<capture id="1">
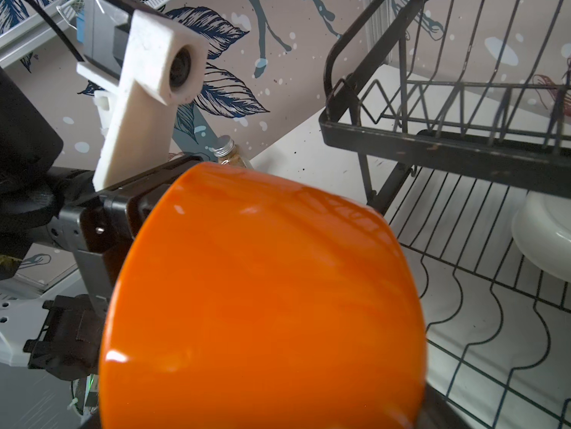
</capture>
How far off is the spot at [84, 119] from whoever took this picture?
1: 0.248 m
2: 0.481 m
2

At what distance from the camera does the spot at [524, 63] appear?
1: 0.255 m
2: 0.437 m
2

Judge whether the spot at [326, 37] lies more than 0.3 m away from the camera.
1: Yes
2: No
1

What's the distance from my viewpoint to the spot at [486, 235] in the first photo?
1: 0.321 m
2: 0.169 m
1

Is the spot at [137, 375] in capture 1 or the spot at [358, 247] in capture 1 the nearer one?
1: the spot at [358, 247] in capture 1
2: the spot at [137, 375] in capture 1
2

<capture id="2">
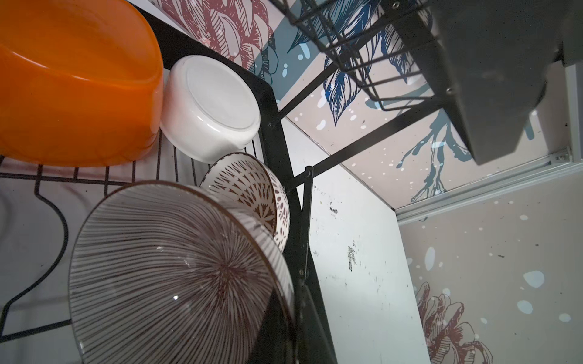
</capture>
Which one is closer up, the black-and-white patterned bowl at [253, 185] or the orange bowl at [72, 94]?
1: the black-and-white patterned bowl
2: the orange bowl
2

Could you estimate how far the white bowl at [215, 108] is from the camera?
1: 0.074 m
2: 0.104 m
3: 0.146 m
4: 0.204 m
4

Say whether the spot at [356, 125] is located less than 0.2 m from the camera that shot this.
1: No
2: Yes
1

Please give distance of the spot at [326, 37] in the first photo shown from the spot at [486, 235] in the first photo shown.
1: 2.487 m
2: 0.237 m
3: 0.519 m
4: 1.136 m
3

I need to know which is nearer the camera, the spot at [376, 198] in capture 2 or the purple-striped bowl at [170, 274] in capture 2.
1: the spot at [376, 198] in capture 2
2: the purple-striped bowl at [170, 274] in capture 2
2

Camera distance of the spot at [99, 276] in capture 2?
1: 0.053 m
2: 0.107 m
2

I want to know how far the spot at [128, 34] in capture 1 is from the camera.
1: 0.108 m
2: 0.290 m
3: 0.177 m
1

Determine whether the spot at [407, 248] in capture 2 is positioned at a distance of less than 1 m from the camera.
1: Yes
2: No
1

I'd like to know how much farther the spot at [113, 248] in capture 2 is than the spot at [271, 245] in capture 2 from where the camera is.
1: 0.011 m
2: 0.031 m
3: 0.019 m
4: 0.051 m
2

